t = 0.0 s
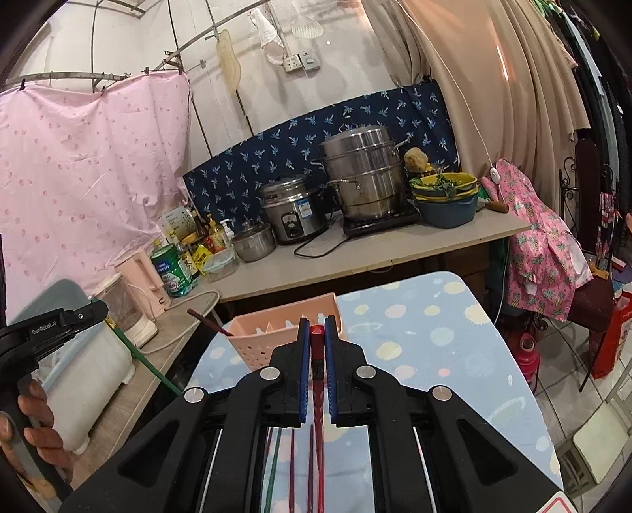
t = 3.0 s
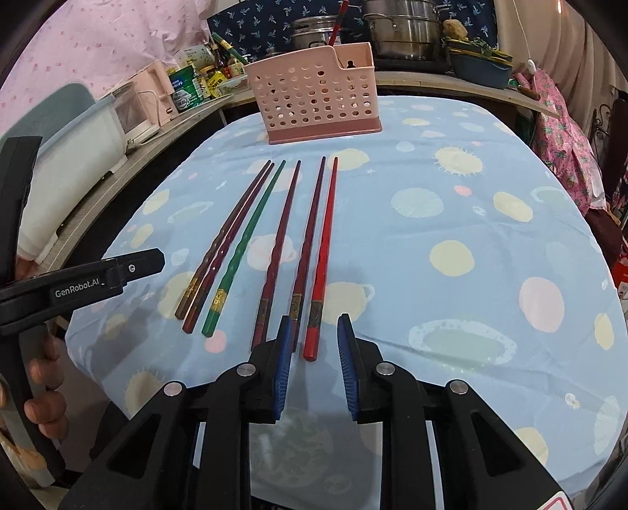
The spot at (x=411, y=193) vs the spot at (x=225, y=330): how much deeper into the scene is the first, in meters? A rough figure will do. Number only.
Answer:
0.05
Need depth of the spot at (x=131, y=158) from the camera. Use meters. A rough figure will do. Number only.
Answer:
0.42
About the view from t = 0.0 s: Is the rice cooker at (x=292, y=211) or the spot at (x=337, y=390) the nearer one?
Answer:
spot at (x=337, y=390)
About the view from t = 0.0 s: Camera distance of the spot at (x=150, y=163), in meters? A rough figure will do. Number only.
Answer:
0.93
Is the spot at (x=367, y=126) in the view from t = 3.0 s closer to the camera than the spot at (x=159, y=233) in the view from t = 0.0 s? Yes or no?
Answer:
yes
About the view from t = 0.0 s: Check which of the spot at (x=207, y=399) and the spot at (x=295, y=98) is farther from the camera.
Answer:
spot at (x=295, y=98)
